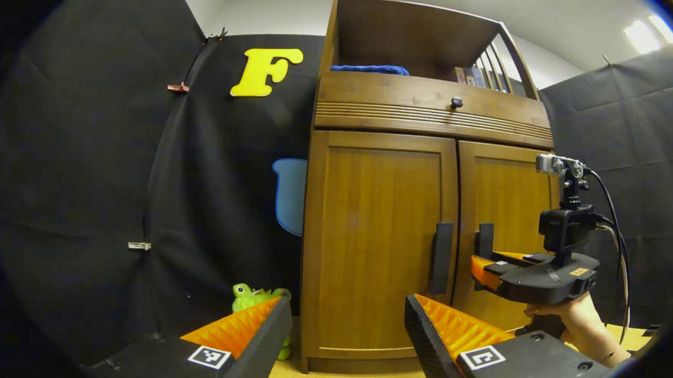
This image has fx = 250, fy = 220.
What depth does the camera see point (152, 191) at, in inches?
30.2 in
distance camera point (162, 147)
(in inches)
31.8 in
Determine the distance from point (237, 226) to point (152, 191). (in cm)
38.5 cm
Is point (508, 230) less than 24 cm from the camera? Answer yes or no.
no
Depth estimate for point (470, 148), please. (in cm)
44.0 cm
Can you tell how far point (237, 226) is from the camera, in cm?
86.3 cm
